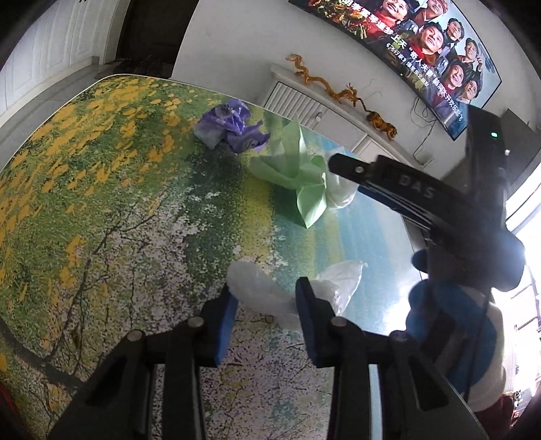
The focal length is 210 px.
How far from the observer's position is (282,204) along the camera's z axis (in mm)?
200

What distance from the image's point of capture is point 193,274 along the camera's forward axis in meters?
0.128

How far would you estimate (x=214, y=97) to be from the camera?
26.8cm

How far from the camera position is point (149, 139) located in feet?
0.560

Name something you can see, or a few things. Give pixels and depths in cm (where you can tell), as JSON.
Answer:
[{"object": "green paper", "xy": [294, 166], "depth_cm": 17.1}, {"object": "crumpled clear plastic bag", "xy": [271, 291]}, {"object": "TV", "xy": [423, 44]}, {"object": "white tissue", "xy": [338, 193], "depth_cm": 19.7}, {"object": "purple wrapper", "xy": [230, 125], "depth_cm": 18.2}]

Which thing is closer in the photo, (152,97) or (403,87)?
(152,97)

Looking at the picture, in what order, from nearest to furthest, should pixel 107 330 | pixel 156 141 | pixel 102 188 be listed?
pixel 107 330 → pixel 102 188 → pixel 156 141

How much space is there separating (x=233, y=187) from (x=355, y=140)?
1125 mm

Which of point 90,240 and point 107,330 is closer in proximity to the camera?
point 107,330

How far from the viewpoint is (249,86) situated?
107.7 cm

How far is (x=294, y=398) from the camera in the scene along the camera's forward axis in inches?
4.16

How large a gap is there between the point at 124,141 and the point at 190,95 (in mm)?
143

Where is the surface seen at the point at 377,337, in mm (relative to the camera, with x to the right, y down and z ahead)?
(47, 47, 71)

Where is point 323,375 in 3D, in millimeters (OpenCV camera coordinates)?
(42, 111, 123)

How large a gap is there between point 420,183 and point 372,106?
55.57 inches

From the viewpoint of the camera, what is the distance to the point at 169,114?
204 millimetres

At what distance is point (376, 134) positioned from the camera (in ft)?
3.306

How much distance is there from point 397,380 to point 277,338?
3.67 inches
